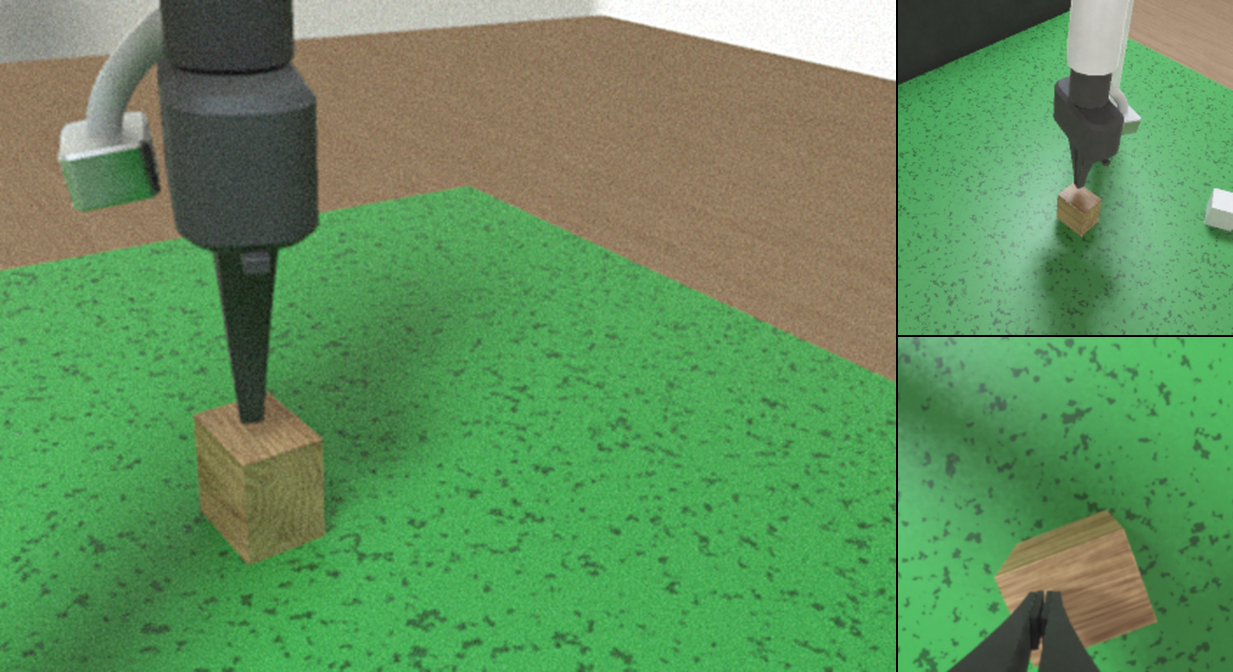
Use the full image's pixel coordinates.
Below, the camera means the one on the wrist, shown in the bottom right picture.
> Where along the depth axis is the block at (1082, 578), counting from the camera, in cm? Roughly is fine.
12 centimeters
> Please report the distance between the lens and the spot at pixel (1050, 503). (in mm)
174 millimeters
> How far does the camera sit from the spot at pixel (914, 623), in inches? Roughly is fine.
7 inches
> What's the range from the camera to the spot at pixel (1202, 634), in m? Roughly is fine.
0.18 meters
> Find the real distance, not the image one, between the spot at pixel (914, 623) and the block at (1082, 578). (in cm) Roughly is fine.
12 centimeters
